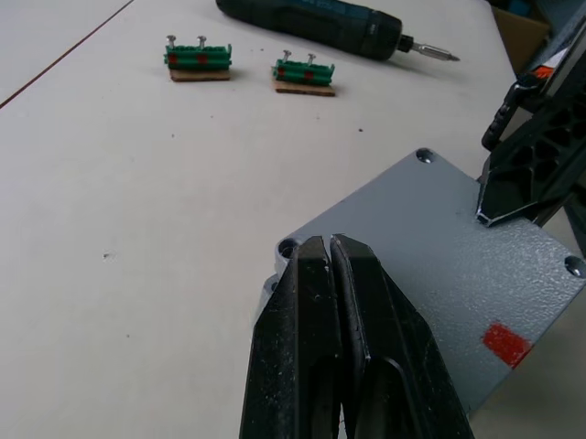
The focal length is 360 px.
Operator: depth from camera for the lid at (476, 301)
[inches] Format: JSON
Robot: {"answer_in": 4.2}
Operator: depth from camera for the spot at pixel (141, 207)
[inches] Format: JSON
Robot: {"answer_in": 7.5}
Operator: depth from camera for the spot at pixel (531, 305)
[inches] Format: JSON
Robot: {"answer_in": 4.2}
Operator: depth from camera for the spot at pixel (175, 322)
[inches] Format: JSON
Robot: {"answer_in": 6.3}
